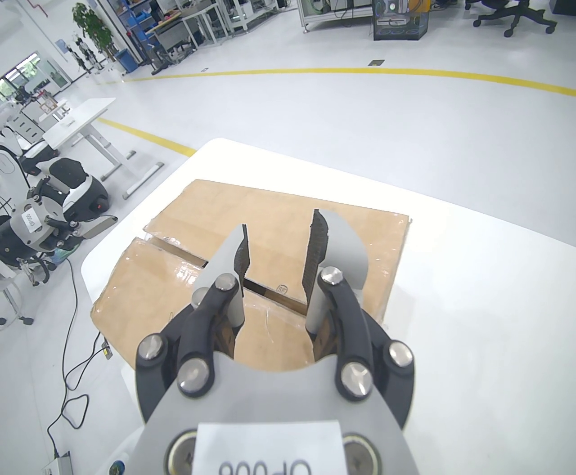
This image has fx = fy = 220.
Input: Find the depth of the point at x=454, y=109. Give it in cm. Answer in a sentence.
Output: The distance from the camera to the point at x=454, y=109 is 129.2 centimetres.
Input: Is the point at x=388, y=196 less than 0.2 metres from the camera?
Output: No
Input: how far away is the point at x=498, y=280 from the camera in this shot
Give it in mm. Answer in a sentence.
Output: Looking through the camera, the point at x=498, y=280 is about 275 millimetres away.
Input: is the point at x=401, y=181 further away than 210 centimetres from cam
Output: No
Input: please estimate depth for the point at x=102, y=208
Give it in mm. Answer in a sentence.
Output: From where the picture was taken, the point at x=102, y=208 is about 1863 millimetres away.
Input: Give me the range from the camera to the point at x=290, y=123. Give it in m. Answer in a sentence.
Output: The camera sees the point at x=290, y=123 at a depth of 1.749 metres.
